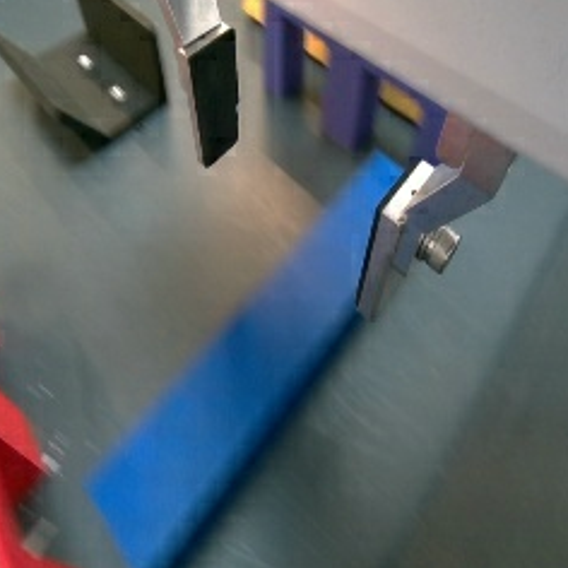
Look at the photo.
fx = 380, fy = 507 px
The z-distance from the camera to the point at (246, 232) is 24.5 centimetres.
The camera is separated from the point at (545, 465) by 18.4 centimetres.
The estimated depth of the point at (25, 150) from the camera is 27.7 centimetres.
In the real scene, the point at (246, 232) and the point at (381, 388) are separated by 11.1 centimetres, point to point.
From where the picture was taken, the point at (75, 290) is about 22.1 centimetres away.
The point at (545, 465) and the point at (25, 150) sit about 36.5 centimetres from each other.
